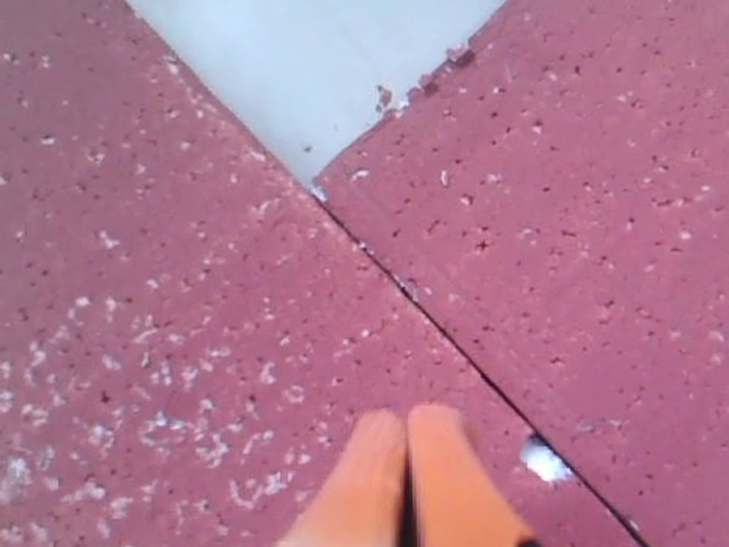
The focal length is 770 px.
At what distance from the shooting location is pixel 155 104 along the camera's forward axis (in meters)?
0.196

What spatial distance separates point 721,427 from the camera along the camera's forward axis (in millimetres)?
174

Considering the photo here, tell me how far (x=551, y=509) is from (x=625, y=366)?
0.120ft

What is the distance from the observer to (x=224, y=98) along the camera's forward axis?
24.2 cm

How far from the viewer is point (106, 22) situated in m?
0.200

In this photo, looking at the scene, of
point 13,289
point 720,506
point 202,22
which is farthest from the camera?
point 202,22

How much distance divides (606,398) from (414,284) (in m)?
0.051

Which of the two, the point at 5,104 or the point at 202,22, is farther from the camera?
the point at 202,22

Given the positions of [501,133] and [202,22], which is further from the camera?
[202,22]

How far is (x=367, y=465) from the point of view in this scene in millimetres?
96

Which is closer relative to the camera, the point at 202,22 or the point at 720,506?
the point at 720,506

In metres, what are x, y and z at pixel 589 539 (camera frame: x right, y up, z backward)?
(0.050, -0.060, -0.173)

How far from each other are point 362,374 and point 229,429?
3.3cm

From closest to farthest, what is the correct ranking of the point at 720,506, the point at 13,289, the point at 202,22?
the point at 720,506, the point at 13,289, the point at 202,22

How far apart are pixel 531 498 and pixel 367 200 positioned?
78mm

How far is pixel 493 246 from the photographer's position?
18.2cm

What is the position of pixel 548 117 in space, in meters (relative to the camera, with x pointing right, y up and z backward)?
(0.045, 0.038, -0.185)

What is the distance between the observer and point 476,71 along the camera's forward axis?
188mm

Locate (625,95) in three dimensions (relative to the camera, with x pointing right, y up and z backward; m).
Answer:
(0.063, 0.043, -0.184)

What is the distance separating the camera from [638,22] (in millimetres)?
187

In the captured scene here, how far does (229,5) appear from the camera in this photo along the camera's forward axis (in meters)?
0.246

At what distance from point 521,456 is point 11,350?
12.2 cm

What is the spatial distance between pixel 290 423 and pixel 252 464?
0.012 m
